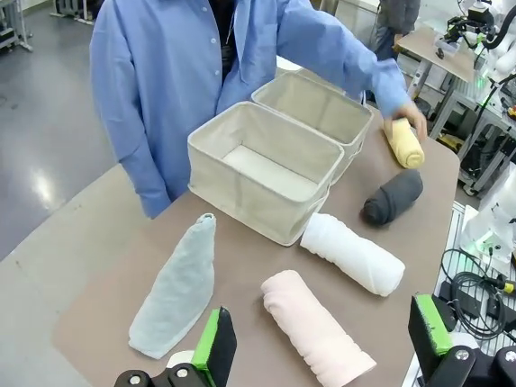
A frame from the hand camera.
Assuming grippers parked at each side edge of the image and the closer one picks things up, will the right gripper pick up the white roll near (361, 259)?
yes

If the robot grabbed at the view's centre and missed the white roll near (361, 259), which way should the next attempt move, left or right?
right

